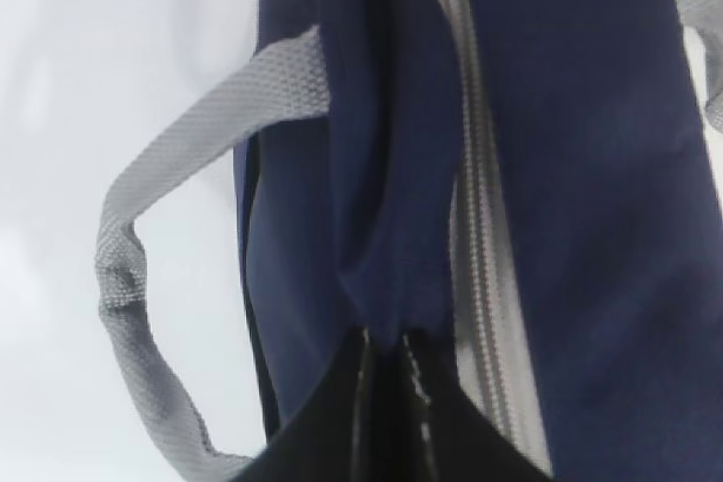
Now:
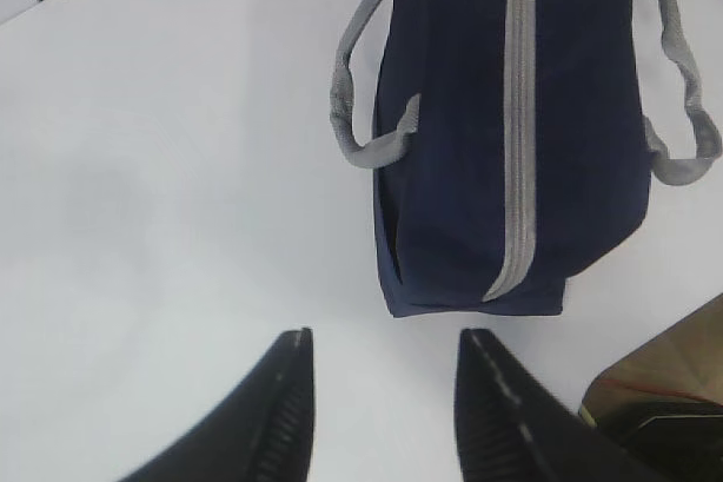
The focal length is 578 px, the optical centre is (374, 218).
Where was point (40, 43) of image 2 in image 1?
out of view
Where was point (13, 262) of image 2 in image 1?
out of view
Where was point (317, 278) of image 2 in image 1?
hidden
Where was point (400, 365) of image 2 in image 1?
out of view
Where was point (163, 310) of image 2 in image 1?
out of view
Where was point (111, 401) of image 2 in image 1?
out of view
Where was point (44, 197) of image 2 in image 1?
out of view
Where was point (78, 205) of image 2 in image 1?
out of view
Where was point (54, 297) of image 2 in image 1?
out of view
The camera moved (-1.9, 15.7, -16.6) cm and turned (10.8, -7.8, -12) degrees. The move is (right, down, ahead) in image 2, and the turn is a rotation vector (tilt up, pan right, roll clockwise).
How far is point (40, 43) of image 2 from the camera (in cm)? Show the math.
In image 1: out of view, so can't triangulate
Estimated depth ≈ 54.5 cm
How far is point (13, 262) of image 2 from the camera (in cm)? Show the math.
In image 1: out of view, so can't triangulate
Estimated depth ≈ 51.5 cm
